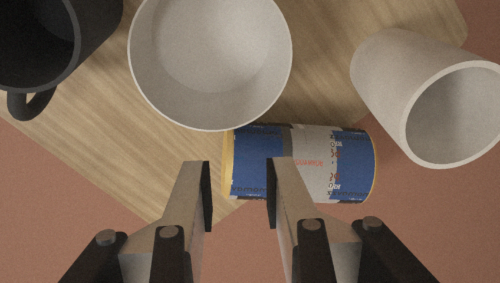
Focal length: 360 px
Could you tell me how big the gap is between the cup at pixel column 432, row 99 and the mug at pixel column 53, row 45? 18.0 centimetres
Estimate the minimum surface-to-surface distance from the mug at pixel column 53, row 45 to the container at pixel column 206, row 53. 1.6 centimetres
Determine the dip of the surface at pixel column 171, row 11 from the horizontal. 0 degrees
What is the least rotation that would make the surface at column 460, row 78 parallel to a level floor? 87 degrees
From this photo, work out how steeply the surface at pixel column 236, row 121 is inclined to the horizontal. 90 degrees
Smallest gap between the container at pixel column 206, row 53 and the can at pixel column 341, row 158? 1.1 centimetres
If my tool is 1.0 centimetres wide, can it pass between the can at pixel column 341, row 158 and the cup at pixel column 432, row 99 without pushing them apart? yes
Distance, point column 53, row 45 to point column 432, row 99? 28.7 centimetres
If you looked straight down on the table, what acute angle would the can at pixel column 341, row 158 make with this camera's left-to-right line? 7 degrees
